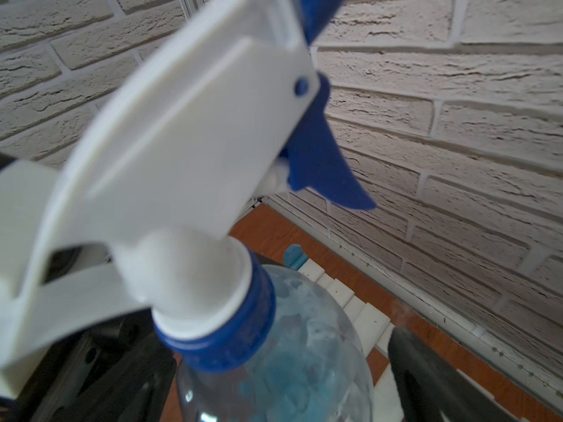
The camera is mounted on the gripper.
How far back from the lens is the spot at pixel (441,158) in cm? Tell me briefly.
Maybe 28.8 centimetres.
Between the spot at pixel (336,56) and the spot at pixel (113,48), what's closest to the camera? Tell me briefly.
That would be the spot at pixel (336,56).
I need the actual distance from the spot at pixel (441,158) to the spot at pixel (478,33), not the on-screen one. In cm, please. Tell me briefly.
They're about 12.0 centimetres apart.
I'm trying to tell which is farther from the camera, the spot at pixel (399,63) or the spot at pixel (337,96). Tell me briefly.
The spot at pixel (337,96) is further.
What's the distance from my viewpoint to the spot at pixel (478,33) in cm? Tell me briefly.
Somewhere near 20.6 centimetres.
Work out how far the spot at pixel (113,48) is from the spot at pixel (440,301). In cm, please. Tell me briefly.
It comes to 74.0 centimetres.
